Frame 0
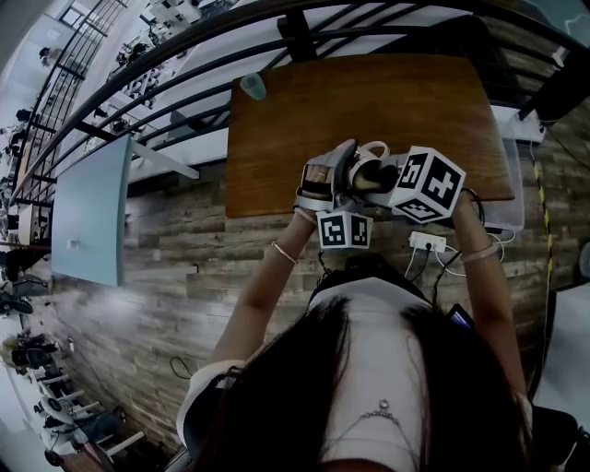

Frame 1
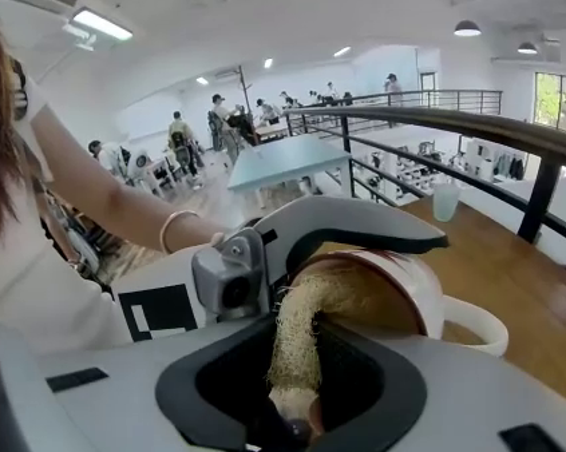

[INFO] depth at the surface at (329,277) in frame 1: 10 centimetres.
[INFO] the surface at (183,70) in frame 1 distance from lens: 283 centimetres.
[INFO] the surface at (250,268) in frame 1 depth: 12 centimetres.
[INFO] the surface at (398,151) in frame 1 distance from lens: 92 centimetres.
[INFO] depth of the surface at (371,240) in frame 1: 10 centimetres.
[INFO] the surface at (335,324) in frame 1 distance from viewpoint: 9 centimetres.
